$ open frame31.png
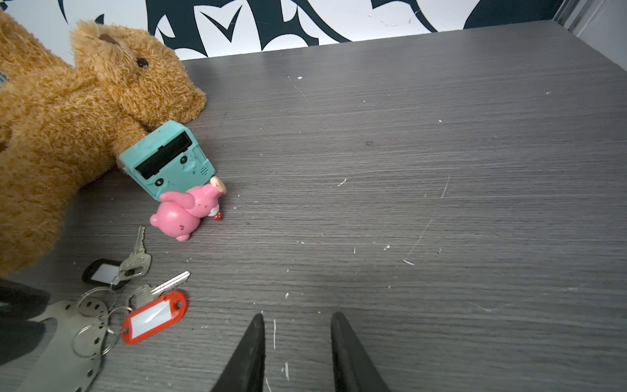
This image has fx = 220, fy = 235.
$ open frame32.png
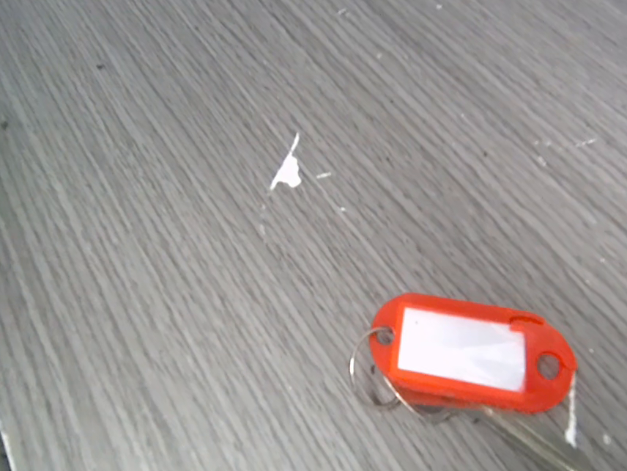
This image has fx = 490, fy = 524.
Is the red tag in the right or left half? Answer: right
